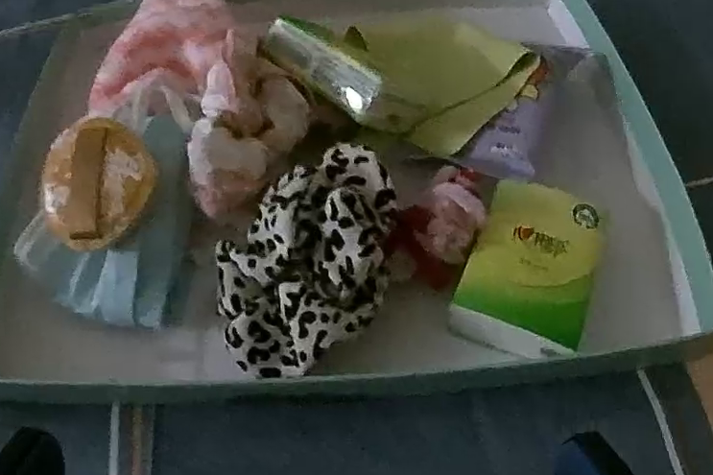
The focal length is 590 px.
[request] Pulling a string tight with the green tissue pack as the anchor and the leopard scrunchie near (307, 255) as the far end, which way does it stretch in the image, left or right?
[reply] left
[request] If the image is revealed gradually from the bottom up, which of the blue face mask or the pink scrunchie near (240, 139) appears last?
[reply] the pink scrunchie
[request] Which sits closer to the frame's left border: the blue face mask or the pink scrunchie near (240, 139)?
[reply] the blue face mask
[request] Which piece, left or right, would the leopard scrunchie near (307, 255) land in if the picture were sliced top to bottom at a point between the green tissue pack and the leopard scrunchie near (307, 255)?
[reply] left
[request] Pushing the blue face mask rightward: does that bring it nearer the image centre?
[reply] yes
